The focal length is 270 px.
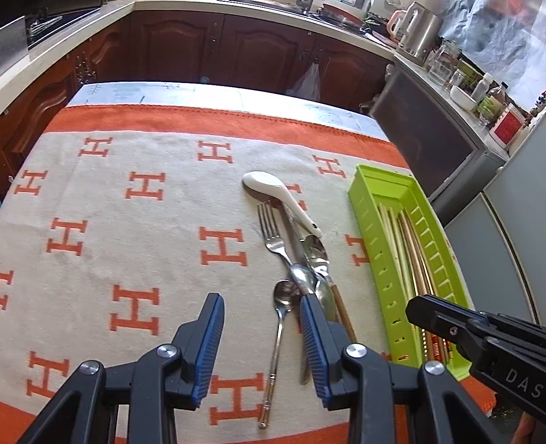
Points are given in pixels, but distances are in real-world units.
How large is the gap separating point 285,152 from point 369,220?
16.3 cm

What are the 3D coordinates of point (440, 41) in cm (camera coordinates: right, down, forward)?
(81.4, -86.7, 87.6)

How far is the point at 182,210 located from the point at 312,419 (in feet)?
0.83

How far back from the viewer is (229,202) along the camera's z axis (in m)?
0.31

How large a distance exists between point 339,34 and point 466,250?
35.82 inches

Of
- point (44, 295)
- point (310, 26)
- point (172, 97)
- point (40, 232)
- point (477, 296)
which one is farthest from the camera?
point (310, 26)

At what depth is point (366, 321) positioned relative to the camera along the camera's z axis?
264 mm

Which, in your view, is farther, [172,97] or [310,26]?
[310,26]

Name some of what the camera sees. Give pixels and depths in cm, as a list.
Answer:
- fork (273, 233): 29.8 cm
- green tray (375, 233): 30.6 cm
- bench (97, 224): 24.3 cm

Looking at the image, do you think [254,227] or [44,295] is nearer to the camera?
[44,295]

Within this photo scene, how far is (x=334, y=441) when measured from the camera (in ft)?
0.58

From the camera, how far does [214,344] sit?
0.298 feet

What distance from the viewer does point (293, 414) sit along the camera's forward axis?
19.0 cm

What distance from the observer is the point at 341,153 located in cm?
44.1

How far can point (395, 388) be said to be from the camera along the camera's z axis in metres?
0.06

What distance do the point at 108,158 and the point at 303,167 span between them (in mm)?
275

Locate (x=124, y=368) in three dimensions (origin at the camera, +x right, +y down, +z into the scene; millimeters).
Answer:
(-48, 48, 68)

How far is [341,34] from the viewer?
33.56 inches
